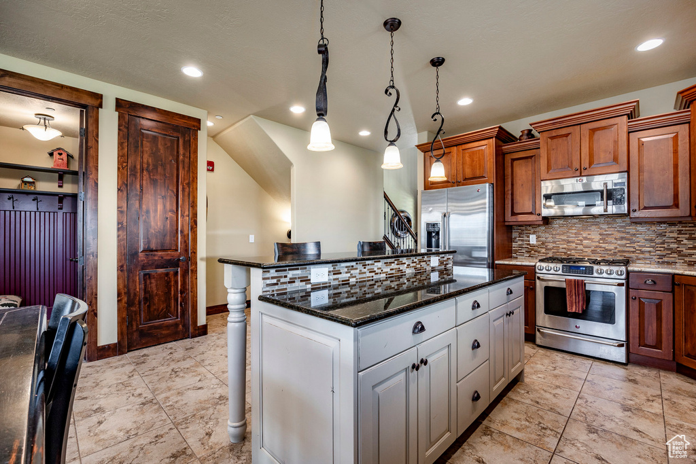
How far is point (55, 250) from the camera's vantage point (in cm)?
355

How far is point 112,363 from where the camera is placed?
2912 mm

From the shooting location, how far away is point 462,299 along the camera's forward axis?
1.72 metres

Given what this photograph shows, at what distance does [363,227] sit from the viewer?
5.39 metres

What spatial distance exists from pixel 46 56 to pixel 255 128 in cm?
196

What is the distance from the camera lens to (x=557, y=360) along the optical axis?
298 centimetres

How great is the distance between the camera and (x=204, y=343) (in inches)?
136

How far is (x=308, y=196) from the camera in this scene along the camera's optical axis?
4.55m

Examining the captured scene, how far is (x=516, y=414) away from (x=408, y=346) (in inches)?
51.5

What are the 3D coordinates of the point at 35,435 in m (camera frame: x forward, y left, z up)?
(0.47, 0.47, -0.30)

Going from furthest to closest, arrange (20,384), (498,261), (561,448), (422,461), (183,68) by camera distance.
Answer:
1. (498,261)
2. (183,68)
3. (561,448)
4. (422,461)
5. (20,384)

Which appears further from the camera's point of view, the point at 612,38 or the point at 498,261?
the point at 498,261

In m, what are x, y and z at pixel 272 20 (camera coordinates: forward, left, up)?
(2.20, 0.53, 1.48)

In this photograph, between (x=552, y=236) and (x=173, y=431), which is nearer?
(x=173, y=431)

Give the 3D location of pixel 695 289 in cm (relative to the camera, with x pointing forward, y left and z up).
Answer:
(250, -276, -45)

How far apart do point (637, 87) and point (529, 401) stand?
3281 mm

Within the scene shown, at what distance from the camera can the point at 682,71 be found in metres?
2.90

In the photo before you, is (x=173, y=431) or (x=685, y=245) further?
(x=685, y=245)

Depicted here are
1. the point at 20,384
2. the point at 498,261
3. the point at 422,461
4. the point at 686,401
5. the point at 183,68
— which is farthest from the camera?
the point at 498,261

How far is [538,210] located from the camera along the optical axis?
3.58 m

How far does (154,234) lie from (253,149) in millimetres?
1780

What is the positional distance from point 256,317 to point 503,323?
165 centimetres

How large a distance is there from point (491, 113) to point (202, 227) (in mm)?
3783
